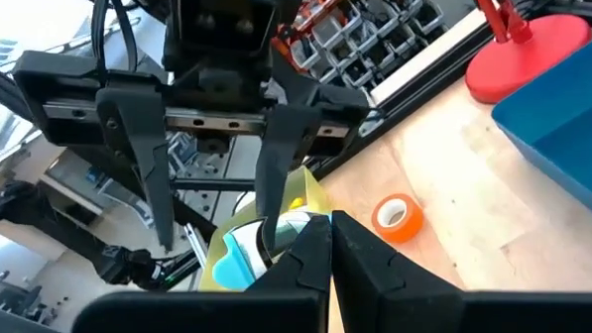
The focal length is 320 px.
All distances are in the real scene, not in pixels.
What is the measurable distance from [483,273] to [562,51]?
296 mm

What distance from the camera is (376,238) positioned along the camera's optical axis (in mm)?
81

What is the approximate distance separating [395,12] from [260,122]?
7.936 feet

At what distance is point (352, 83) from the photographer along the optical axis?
8.117 ft

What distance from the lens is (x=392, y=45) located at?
91.52 inches

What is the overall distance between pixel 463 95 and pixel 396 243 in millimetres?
277

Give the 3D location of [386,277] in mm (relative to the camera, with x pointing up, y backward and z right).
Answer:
(-21, -61, 17)

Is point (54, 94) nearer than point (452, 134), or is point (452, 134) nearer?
point (54, 94)

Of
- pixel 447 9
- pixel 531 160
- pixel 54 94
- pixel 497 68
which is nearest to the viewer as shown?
pixel 54 94

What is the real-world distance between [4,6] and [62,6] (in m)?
0.53

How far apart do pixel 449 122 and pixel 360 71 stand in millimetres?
2064

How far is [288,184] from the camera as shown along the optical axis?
61.0 centimetres

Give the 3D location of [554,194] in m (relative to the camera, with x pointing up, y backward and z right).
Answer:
(-0.028, -0.314, 0.257)

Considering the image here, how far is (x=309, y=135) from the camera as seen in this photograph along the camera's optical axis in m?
0.19

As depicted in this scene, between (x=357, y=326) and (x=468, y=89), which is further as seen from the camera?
(x=468, y=89)

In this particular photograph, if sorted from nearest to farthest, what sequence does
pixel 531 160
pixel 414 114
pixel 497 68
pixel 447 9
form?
pixel 531 160 → pixel 497 68 → pixel 414 114 → pixel 447 9

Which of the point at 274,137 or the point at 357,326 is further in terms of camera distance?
the point at 274,137

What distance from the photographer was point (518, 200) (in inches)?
13.21

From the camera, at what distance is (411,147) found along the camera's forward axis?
520 millimetres

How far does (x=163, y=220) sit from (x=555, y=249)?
32.6 centimetres

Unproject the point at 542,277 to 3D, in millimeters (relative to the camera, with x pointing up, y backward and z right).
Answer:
(-96, -274, 215)

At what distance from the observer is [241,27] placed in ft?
0.54

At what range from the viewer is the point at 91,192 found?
13.439 feet
